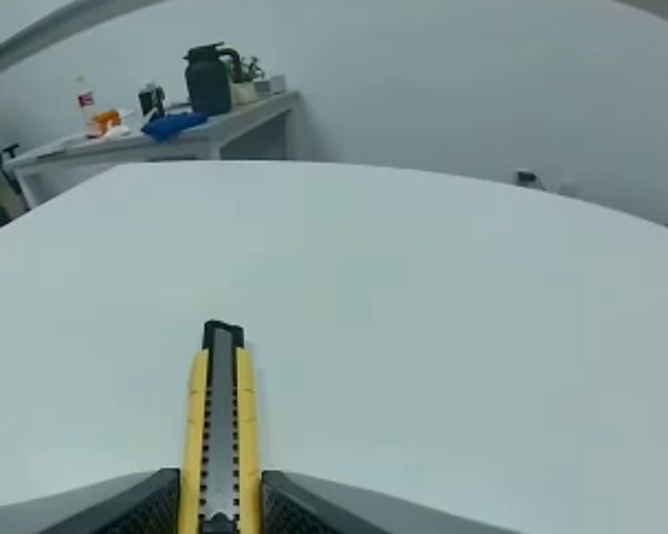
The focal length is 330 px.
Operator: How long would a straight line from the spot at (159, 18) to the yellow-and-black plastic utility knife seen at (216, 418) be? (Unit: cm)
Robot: Approx. 205.8 cm.
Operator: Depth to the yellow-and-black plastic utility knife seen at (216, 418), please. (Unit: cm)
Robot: Approx. 10.3 cm.
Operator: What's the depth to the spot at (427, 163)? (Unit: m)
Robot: Approx. 1.649 m.
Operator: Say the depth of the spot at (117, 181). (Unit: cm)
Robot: Approx. 41.7 cm.
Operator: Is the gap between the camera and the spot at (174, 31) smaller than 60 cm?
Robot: No.
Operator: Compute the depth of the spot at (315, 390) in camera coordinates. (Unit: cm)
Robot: Approx. 14.8 cm.
